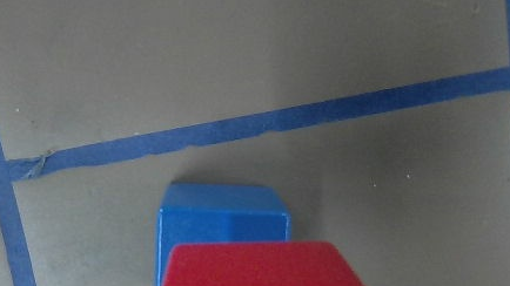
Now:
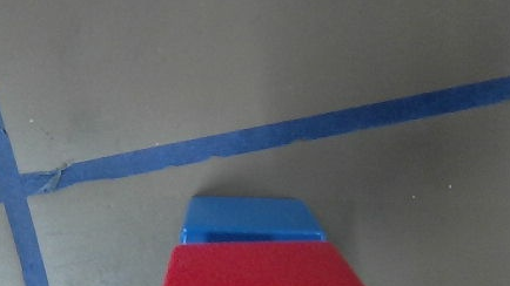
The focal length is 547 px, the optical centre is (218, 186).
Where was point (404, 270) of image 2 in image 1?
[366, 254]
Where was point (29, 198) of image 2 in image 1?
[15, 184]
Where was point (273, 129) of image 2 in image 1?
[245, 121]
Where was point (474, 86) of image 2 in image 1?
[430, 83]
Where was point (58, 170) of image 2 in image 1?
[42, 157]
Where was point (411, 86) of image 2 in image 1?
[373, 82]
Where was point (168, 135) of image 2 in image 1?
[147, 125]
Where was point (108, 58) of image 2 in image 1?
[91, 51]
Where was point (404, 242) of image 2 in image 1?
[366, 227]
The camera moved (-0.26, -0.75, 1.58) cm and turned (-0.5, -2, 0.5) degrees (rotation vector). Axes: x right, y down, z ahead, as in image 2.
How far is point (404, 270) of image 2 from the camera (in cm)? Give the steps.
Match in image 1: (366, 254)
Lens distortion: small
With the camera's turn undone = (366, 254) rotated by (0.5, 2, -0.5) degrees = (387, 248)
Shift in y = 248 - 270 = -22 px
Pixels from centre = 248 - 186 = 62 px
Depth = (focal length × move down - pixels from centre × move ahead) / shift = (547 × (-0.75) - 62 × 1.58) / (-22) = (-410.25 - 97.96) / (-22) = -508.21 / (-22) = 23.1 cm
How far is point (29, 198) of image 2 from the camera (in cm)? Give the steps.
Match in image 1: (15, 184)
Lens distortion: small
With the camera's turn undone = (15, 184) rotated by (0.5, 2, -0.5) degrees = (36, 181)
Shift in y = 181 - 198 = -17 px
Pixels from centre = 181 - 186 = -5 px
Depth = (focal length × move down - pixels from centre × move ahead) / shift = (547 × (-0.75) - (-5) × 1.58) / (-17) = (-410.25 - (-7.9)) / (-17) = -402.35 / (-17) = 23.7 cm
